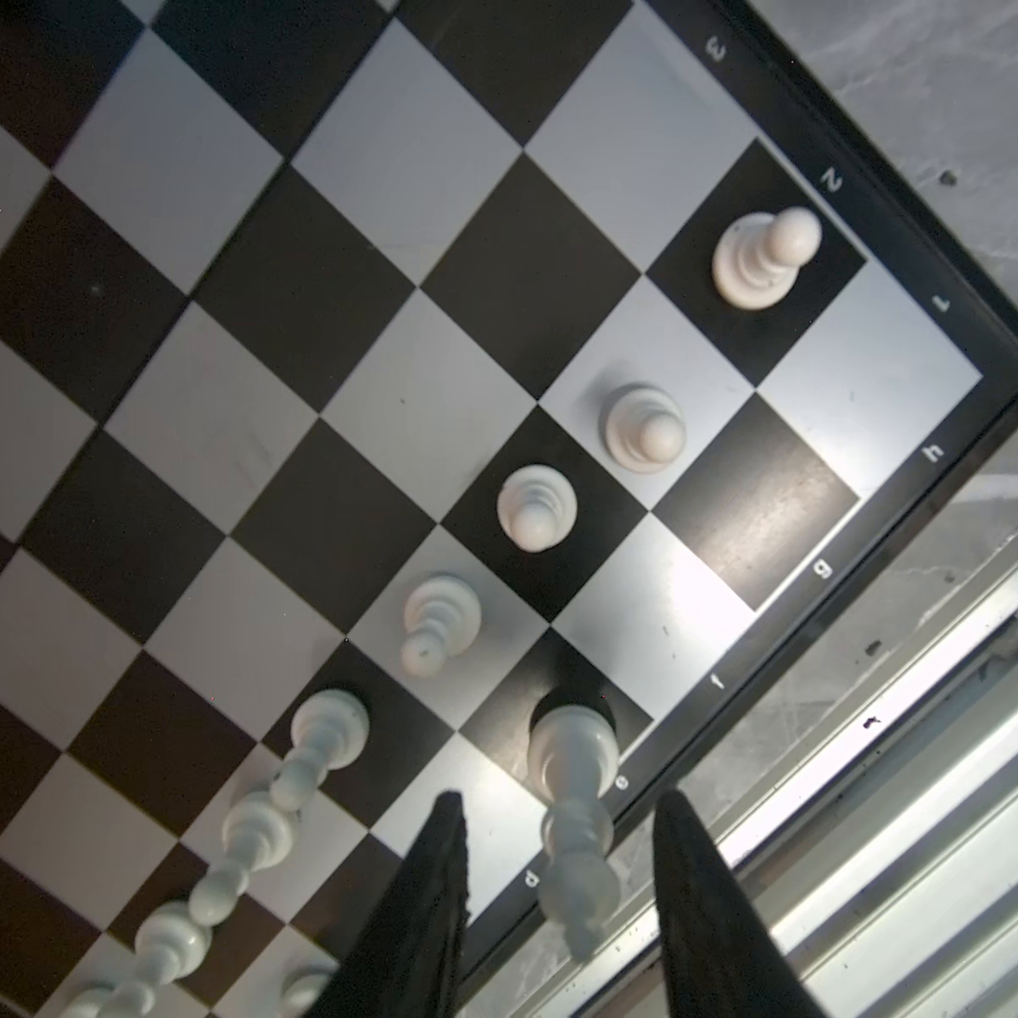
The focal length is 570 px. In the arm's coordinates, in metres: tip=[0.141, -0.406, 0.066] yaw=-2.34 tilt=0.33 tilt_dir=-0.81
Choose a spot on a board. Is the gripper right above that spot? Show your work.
Board: pixel (206, 281)
Spot straight below the gripper: (558, 809)
Offset right in the picture ≈ -0.069 m
Offset up in the picture ≈ 0.088 m
Picture right, in the arm's axes = (cos(yaw), sin(yaw)) = (cos(-2.34), sin(-2.34)) = (-0.696, -0.718)
Picture up, in the arm's axes = (-sin(yaw), cos(yaw)) = (0.718, -0.696)
Move = offset right × picture right + offset up × picture up = -0.069 × (-0.696, -0.718) + 0.088 × (0.718, -0.696) = (0.111, -0.012) m
New position = tip + move = (0.141, -0.406) + (0.111, -0.012) = (0.252, -0.418) m
Distance to move = √(0.111² + (-0.012)²) = 0.112 m
Lined up (within 0.02 m)? 0.112 ≥ 0.02, so no
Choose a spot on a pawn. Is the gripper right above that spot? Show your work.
Pawn: pixel (766, 245)
Spot straight below the gripper: (558, 809)
Offset right in the picture ≈ 0.035 m
Offset up in the picture ≈ 0.089 m
Picture right, in the arm's axes = (cos(yaw), sin(yaw)) = (cos(-2.34), sin(-2.34)) = (-0.696, -0.718)
Picture up, in the arm's axes = (-sin(yaw), cos(yaw)) = (0.718, -0.696)
Move = offset right × picture right + offset up × picture up = 0.035 × (-0.696, -0.718) + 0.089 × (0.718, -0.696) = (0.040, -0.087) m
New position = tip + move = (0.141, -0.406) + (0.040, -0.087) = (0.181, -0.493) m
Distance to move = √(0.040² + (-0.087)²) = 0.096 m
Lined up (within 0.02 m)? 0.096 ≥ 0.02, so no
